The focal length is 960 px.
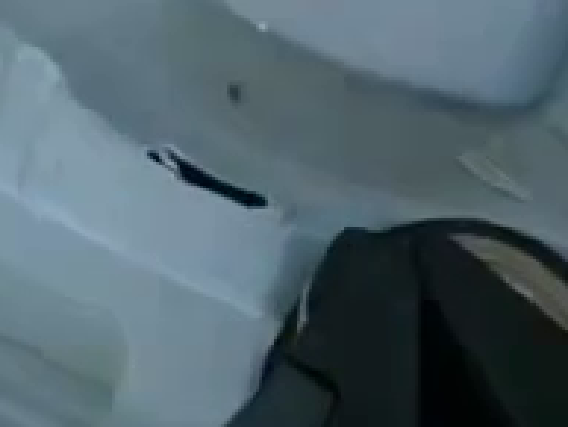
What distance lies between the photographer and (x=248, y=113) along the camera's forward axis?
12.2 cm

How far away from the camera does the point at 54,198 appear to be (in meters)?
0.13

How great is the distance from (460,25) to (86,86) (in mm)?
51

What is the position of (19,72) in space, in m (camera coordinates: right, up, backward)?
(-0.036, 0.019, -0.130)

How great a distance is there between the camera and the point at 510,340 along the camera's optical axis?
0.251ft

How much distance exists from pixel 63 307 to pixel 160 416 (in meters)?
0.02

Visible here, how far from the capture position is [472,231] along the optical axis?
0.12 meters

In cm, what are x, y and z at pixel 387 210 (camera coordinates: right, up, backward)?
(1.3, 0.1, -11.9)

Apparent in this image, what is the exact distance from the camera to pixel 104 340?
13.3 cm

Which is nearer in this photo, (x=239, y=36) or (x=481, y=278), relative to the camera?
(x=481, y=278)

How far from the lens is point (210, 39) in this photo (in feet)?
0.40

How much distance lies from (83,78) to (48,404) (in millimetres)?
46

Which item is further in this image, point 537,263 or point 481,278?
point 537,263

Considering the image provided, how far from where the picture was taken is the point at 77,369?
13.6cm

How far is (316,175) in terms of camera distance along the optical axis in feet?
0.40

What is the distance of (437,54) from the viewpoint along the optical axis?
11.1 cm

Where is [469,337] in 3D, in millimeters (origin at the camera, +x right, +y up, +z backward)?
(15, -10, -79)

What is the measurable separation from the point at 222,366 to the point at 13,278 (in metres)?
0.03

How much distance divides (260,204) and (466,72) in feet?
0.10
